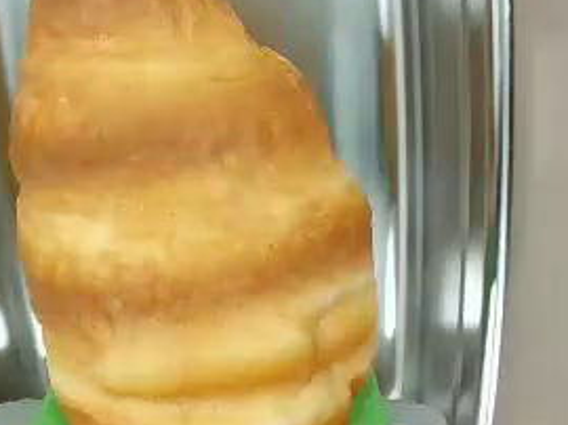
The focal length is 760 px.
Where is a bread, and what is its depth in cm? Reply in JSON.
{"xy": [194, 221], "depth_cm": 9.5}
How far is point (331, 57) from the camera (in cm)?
18.8
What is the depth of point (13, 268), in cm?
20.1
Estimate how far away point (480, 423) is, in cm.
15.6
